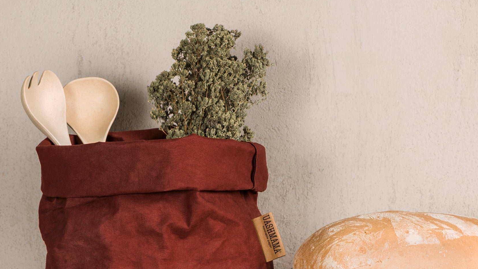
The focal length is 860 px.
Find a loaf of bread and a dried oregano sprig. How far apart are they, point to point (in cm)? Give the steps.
Loaf of bread: pixel (413, 254), depth ≈ 95.4 cm
Dried oregano sprig: pixel (208, 86), depth ≈ 103.9 cm
Difference in the image plane ≈ 29.7 cm
Depth difference = 103.9 - 95.4 = 8.5 cm
Straight-line distance = √(difference in the image plane² + depth difference²) = √(29.7² + 8.5²) = 30.9 cm
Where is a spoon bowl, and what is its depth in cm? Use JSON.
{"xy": [90, 107], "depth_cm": 111.5}
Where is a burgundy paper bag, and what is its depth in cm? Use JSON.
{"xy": [153, 221], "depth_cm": 96.9}
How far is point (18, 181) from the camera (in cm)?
120.4
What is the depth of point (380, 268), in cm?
94.3
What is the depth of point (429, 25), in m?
1.19
